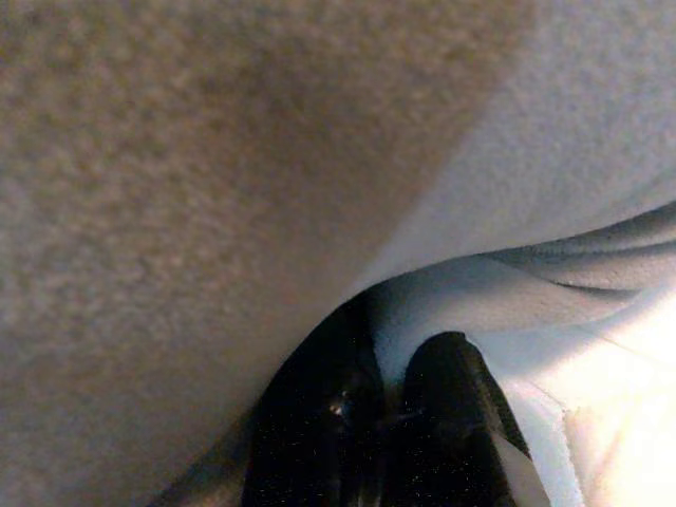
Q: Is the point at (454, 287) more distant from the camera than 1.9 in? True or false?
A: True
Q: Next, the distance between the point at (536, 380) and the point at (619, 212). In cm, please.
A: About 4.8 cm
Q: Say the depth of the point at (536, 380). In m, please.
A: About 0.099 m
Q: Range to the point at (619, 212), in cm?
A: About 6.7 cm
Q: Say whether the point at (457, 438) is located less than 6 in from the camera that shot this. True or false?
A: True
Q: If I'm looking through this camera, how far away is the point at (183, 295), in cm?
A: About 5.6 cm
